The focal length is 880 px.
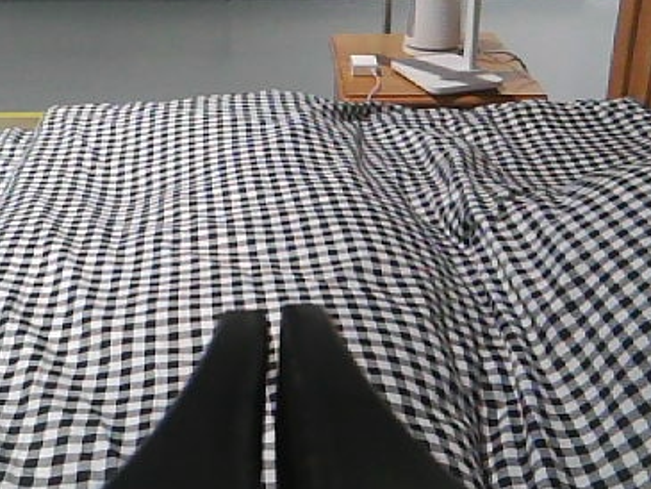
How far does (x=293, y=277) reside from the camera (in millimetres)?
891

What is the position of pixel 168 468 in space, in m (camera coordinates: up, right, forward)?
(-0.020, -0.014, 0.079)

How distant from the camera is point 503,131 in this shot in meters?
1.395

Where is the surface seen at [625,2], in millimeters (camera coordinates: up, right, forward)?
(419, 517, 1530)

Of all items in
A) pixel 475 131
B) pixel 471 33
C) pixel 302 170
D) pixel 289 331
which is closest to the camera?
pixel 289 331

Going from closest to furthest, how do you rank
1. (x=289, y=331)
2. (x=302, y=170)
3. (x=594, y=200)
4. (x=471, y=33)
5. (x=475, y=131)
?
(x=289, y=331), (x=594, y=200), (x=302, y=170), (x=475, y=131), (x=471, y=33)

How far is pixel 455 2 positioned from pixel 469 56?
174 mm

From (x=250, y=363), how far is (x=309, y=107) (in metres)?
1.279

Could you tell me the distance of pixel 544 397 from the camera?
815mm

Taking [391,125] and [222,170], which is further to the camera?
[391,125]

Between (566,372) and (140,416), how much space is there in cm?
37.8

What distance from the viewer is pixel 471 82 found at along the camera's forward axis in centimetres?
169.3

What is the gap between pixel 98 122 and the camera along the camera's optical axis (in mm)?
1339

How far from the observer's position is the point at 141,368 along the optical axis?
30.22 inches

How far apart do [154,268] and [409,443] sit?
86.0cm

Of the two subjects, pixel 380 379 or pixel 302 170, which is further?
pixel 302 170

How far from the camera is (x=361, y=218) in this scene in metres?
1.007

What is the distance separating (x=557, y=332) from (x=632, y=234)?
114 millimetres

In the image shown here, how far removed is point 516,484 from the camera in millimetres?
749

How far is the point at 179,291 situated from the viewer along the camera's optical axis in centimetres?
87.7

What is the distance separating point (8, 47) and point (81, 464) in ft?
11.131

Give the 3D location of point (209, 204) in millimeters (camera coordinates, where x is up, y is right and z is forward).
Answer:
(48, -139, 1058)

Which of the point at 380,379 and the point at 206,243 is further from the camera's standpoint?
the point at 206,243
